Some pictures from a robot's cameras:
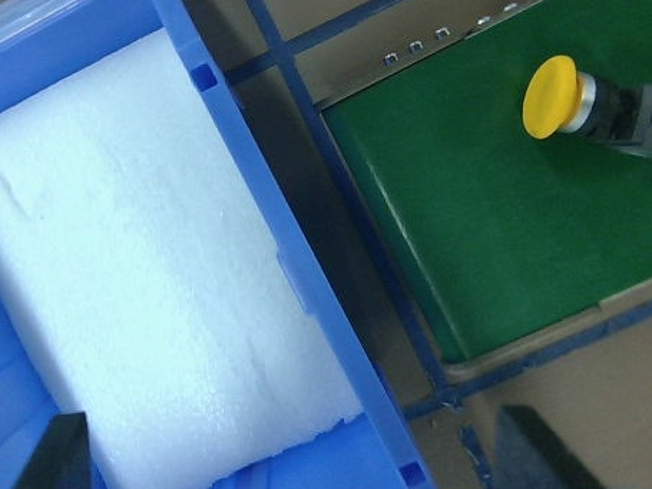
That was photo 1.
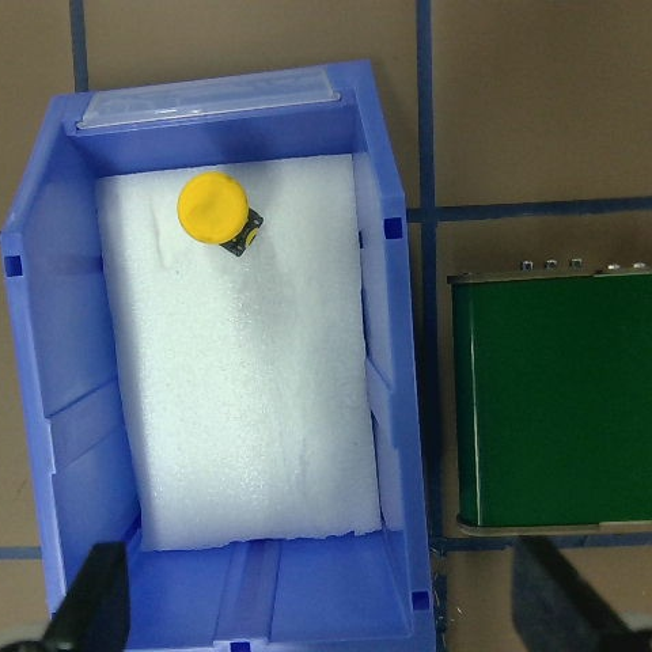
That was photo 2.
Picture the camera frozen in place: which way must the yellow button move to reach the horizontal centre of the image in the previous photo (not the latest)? Left.
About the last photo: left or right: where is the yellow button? Left.
